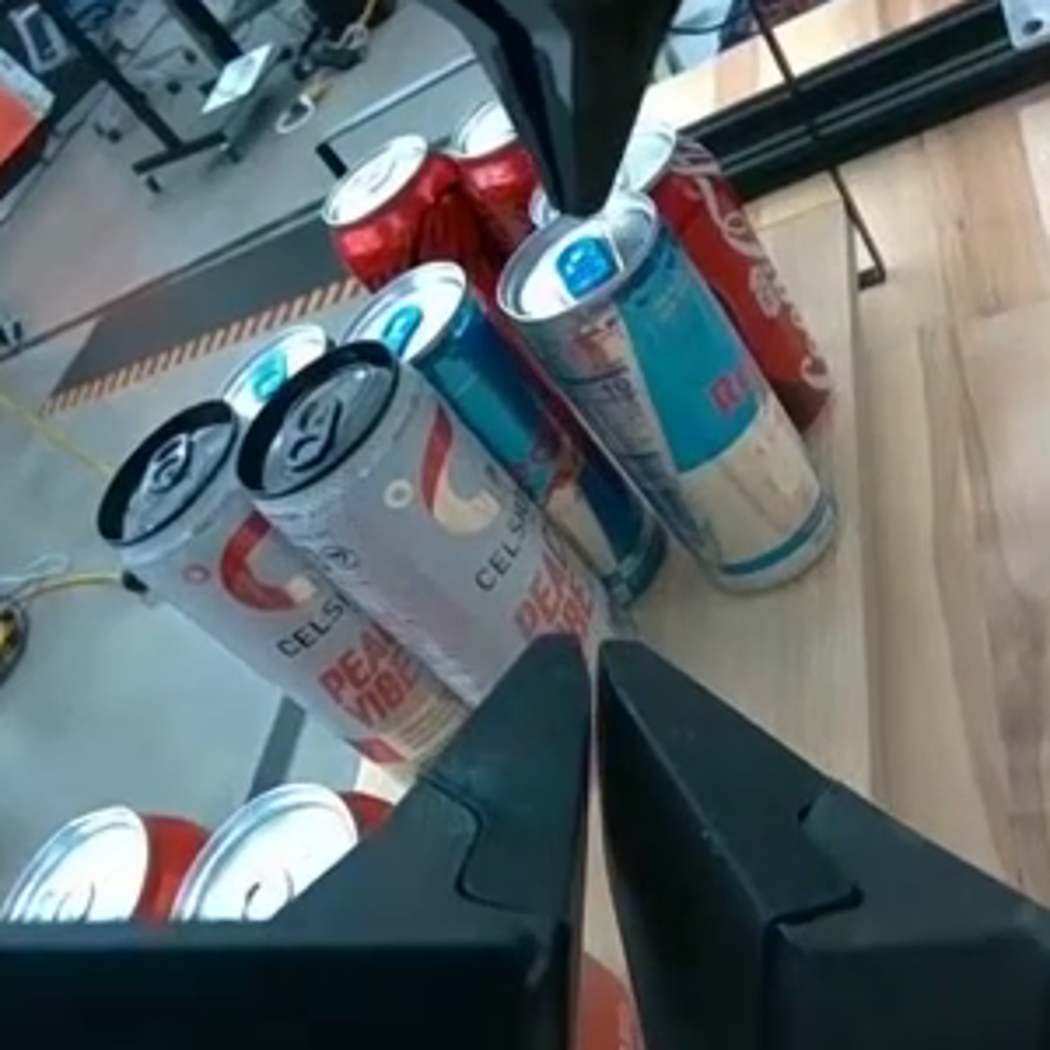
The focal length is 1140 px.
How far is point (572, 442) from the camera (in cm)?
38.1
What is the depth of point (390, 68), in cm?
377.2
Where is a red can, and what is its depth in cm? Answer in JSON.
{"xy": [673, 173], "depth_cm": 35.2}
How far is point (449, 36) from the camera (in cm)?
363.1
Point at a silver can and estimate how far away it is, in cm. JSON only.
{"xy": [372, 477], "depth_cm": 28.5}
